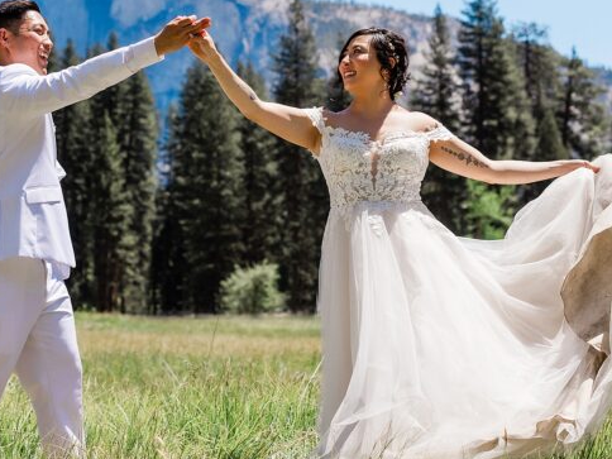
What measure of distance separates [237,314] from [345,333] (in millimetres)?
43951

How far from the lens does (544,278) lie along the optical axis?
5670mm

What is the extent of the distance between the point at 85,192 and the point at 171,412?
196ft

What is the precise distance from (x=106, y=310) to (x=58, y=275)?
2282 inches

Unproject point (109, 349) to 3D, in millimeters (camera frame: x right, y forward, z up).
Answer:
(-3343, 17466, -2033)

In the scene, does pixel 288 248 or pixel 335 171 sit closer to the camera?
pixel 335 171

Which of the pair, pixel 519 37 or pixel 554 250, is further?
pixel 519 37

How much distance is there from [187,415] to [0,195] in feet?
6.40

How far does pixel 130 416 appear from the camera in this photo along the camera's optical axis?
700 centimetres

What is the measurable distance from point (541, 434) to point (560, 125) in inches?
2461

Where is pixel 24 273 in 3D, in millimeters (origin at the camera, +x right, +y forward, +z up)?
(-1533, 5568, -240)

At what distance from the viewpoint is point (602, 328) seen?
5.40 metres

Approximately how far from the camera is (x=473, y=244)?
5974 millimetres

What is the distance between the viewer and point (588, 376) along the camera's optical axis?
5.30 metres

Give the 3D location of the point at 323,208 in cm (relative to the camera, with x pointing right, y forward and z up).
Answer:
(100, 6003, 128)

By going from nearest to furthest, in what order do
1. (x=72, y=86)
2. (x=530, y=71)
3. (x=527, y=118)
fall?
(x=72, y=86) → (x=527, y=118) → (x=530, y=71)

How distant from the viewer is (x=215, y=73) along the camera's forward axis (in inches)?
247

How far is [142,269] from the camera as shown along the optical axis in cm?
7201

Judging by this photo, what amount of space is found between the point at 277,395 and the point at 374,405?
1.96 meters

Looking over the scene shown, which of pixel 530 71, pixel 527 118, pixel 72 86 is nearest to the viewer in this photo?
pixel 72 86

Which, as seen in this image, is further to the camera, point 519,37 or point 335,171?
point 519,37

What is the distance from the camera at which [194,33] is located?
5.80 meters

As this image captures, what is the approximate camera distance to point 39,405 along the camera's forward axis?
5806 millimetres
